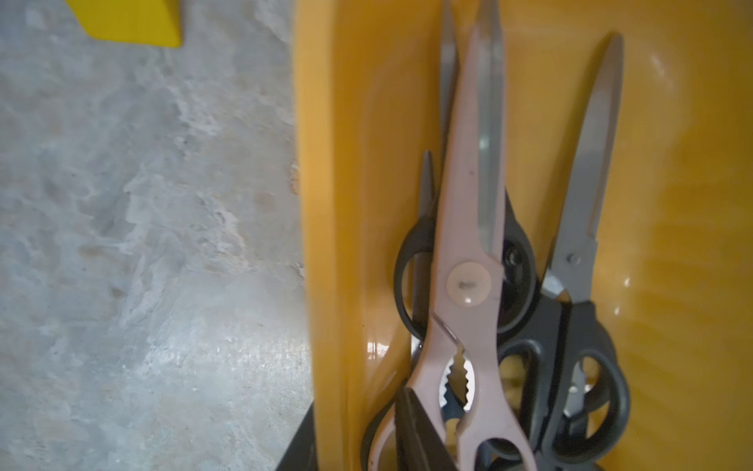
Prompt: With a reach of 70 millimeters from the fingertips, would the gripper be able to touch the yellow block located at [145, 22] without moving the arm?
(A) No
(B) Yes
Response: A

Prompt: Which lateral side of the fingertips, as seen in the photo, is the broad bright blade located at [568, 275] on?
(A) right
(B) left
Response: A

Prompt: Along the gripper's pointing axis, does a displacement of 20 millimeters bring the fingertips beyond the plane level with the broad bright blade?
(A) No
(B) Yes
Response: A

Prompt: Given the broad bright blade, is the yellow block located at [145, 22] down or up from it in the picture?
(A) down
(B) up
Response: B

